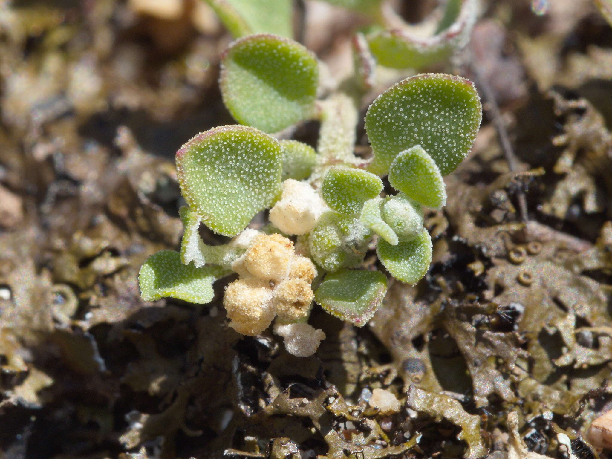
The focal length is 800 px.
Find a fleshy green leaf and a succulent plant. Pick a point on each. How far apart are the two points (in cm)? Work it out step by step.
Fleshy green leaf: at (424, 120), depth ~ 2.2 cm
Succulent plant: at (311, 192), depth ~ 2.3 cm
Gap across the image ~ 0.4 cm
Depth gap = 2.3 - 2.2 = 0.1 cm
Distance = sqrt(gap across the image**2 + depth gap**2) = sqrt(0.4**2 + 0.1**2) = 0.4 cm
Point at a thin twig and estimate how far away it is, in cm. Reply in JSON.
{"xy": [500, 133], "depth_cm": 2.8}
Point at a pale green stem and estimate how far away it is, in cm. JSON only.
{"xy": [335, 134], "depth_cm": 2.6}
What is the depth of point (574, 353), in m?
0.024
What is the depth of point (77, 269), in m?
0.027
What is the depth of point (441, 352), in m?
0.024
